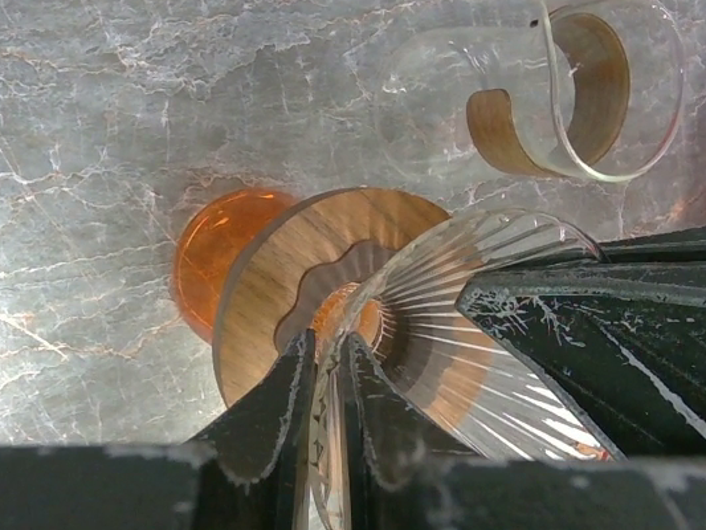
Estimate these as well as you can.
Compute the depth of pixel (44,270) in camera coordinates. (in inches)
That's 11 in.

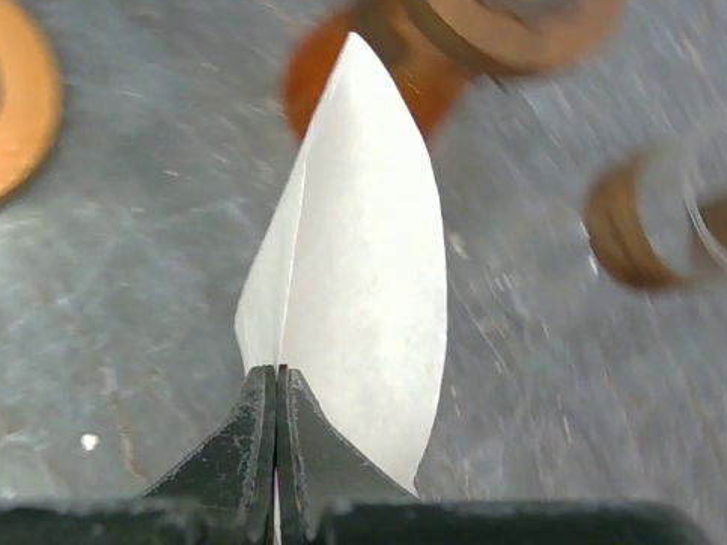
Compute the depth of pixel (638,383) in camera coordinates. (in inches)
That's 17 in.

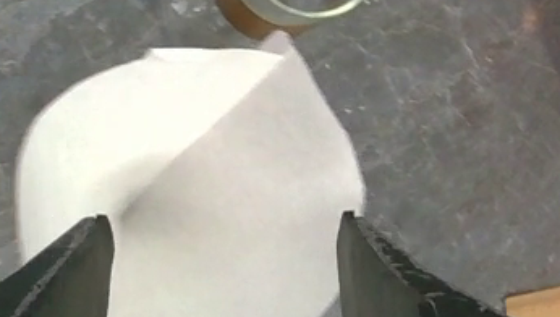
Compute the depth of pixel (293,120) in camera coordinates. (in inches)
That's 9 in.

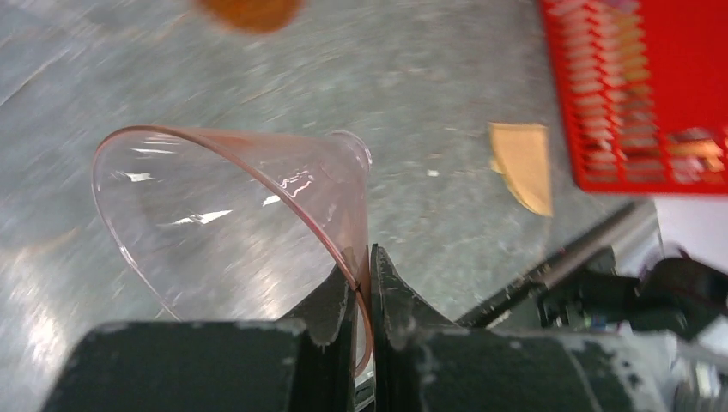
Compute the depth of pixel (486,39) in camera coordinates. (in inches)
That's 17 in.

